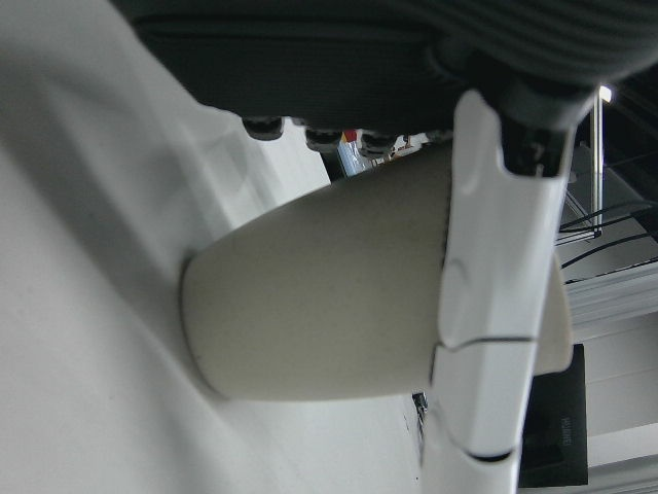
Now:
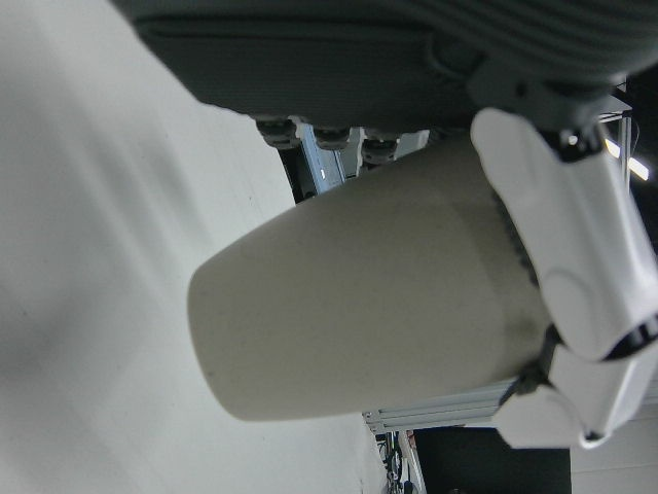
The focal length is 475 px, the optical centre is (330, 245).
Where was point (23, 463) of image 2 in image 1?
[132, 432]
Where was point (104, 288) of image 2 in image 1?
[171, 194]
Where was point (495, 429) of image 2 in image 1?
hidden
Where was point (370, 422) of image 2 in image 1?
hidden
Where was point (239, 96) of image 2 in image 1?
on the gripper
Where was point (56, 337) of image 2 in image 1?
[133, 253]
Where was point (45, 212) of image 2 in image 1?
[87, 75]
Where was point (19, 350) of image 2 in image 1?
[94, 269]
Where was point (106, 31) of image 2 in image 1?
out of view
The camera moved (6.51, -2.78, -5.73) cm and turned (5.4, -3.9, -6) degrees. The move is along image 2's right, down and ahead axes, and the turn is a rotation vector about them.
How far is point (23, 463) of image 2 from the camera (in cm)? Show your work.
Match in image 1: (132, 432)
Lens distortion: small
Corrected for the turn = (132, 432) rotated by (-5.4, 3.9, 6) degrees = (141, 459)
Shift in x = 141 - 23 = 118 px
Pixels from centre = 141 - 330 = -189 px
Depth = (focal length * move right - pixels from centre * move ahead) / shift = (475 * 6.51 - (-189) * (-5.73)) / 118 = (3092.25 - 1082.97) / 118 = 2009.28 / 118 = 17.0 cm
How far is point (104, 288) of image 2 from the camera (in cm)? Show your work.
Match in image 1: (171, 194)
Lens distortion: small
Corrected for the turn = (171, 194) rotated by (-5.4, 3.9, 6) degrees = (211, 225)
Shift in x = 211 - 104 = 107 px
Pixels from centre = 211 - 330 = -119 px
Depth = (focal length * move right - pixels from centre * move ahead) / shift = (475 * 6.51 - (-119) * (-5.73)) / 107 = (3092.25 - 681.87) / 107 = 2410.38 / 107 = 22.5 cm
